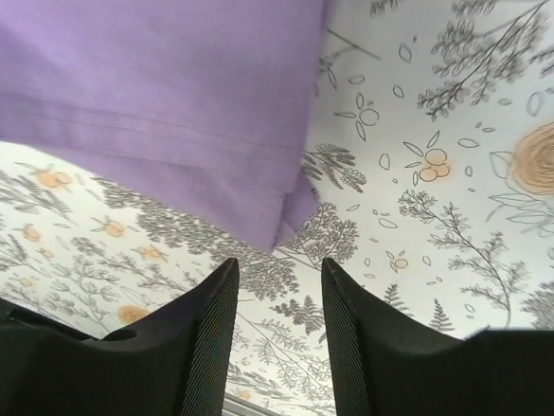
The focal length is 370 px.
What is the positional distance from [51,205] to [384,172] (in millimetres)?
203

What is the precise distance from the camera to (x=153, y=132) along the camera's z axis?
18.7 cm

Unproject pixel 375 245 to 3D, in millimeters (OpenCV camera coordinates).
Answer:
(56, 22, 210)

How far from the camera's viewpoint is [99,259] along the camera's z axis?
0.264 m

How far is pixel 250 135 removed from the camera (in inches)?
7.02

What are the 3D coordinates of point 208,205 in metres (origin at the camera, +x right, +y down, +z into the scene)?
(-0.038, -0.002, 0.211)

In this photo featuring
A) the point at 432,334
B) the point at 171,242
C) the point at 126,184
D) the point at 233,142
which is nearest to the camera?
the point at 432,334

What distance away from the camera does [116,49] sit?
16.4cm

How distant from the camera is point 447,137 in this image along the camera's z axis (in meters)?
0.163

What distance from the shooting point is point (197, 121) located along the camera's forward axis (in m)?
0.179

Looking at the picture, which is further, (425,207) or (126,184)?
(126,184)

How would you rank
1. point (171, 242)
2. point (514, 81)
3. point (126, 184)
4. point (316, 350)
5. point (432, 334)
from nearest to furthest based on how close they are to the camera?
point (432, 334) < point (514, 81) < point (126, 184) < point (171, 242) < point (316, 350)

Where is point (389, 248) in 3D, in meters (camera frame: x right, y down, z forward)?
(0.064, 0.023, 0.210)

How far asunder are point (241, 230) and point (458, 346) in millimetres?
186

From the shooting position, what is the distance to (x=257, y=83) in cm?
16.3

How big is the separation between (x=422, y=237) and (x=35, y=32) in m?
0.211

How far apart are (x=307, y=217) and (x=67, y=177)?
0.142 metres

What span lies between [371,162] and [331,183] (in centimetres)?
2.3

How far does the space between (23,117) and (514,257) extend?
0.893 feet

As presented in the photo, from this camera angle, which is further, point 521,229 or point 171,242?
point 171,242

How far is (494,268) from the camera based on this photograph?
206 millimetres

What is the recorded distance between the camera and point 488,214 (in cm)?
18.4

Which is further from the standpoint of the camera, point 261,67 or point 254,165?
point 254,165
